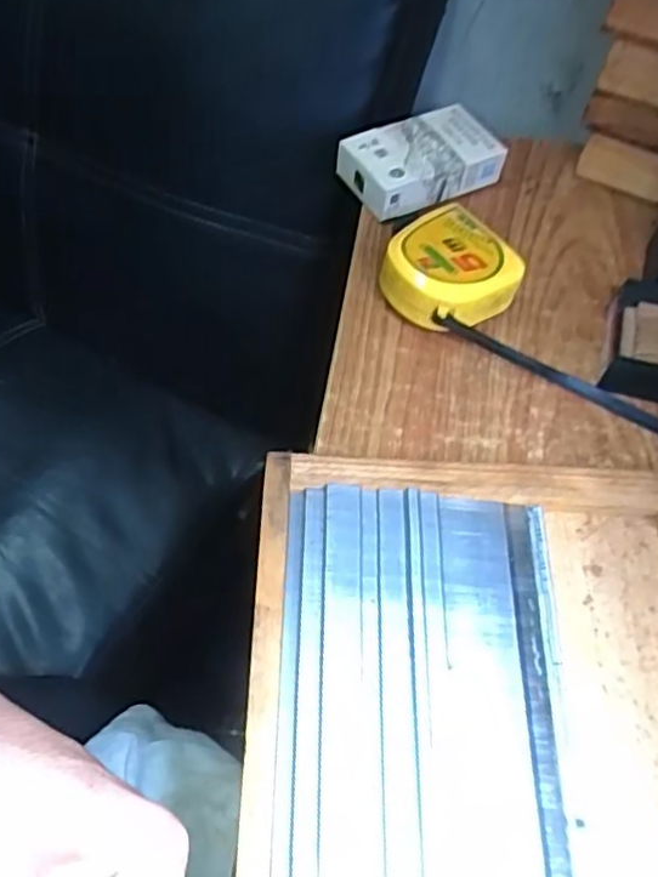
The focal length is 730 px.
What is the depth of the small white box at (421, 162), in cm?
45.9
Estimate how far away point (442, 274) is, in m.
0.389
